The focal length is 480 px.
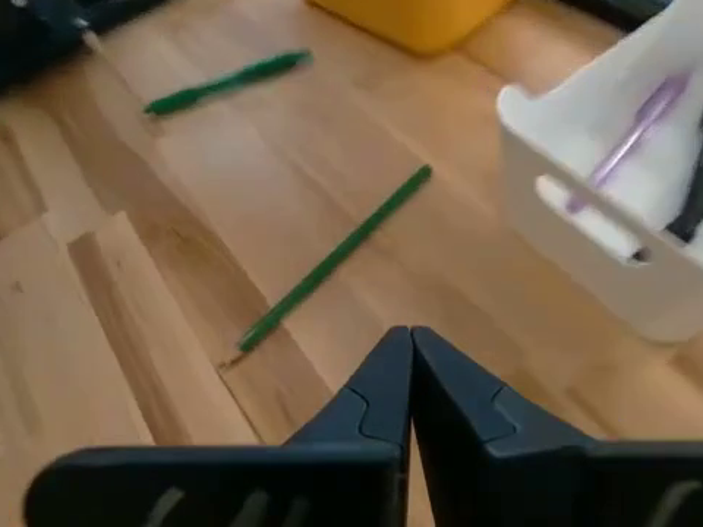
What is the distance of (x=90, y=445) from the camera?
0.257 meters

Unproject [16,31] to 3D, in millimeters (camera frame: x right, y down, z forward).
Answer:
(-290, -201, 420)

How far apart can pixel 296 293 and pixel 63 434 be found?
0.469ft

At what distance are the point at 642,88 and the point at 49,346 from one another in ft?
1.323

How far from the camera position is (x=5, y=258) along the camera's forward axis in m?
0.327

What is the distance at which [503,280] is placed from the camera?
256 mm

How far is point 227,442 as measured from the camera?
237 millimetres

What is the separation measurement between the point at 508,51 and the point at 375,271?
206 millimetres

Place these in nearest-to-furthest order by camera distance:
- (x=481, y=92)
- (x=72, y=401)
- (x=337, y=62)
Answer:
(x=72, y=401)
(x=481, y=92)
(x=337, y=62)

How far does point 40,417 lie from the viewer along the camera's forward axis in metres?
0.263

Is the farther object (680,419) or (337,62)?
(337,62)

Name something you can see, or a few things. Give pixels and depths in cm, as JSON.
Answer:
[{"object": "green stick", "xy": [331, 265], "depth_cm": 27.8}]

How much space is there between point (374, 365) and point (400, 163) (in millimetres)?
244

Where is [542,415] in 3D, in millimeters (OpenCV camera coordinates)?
(27, 21, 65)

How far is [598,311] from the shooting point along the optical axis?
0.237 metres

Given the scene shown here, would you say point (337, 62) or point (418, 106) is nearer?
point (418, 106)

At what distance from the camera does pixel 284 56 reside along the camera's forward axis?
1.250 feet

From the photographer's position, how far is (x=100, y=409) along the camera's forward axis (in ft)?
0.849
